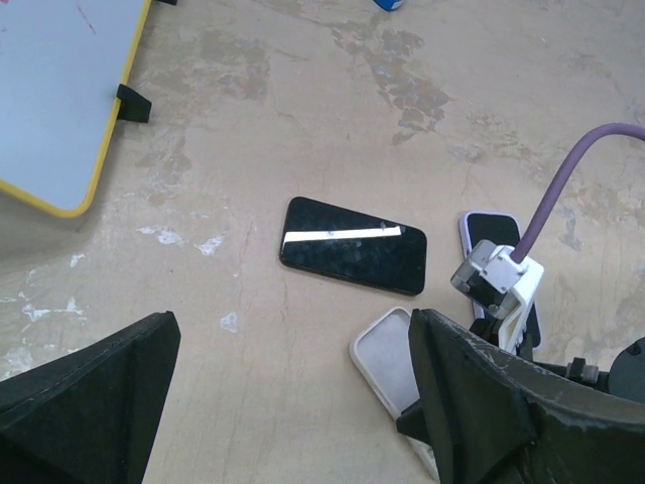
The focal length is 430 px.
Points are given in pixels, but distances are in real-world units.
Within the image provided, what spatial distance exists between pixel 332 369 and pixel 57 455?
314mm

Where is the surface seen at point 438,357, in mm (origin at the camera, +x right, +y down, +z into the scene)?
(35, 35, 131)

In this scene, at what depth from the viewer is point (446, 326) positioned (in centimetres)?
12.4

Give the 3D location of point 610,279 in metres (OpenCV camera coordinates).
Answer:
(0.348, 0.046, 0.523)

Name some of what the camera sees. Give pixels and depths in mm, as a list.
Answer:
- phone (353, 245): 417 mm

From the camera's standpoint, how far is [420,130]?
0.50 m

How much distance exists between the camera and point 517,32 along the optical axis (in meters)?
0.62

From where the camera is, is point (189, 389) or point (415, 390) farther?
point (415, 390)

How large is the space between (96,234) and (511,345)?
1.080ft

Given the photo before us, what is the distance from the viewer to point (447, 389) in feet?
0.39

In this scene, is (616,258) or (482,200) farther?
(616,258)

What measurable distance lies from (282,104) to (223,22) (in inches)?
4.40

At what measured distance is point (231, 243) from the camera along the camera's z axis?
1.270ft

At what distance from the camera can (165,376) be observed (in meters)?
0.14

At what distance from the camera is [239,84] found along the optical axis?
443 millimetres

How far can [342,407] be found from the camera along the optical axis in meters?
0.37

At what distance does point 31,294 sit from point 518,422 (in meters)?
0.36
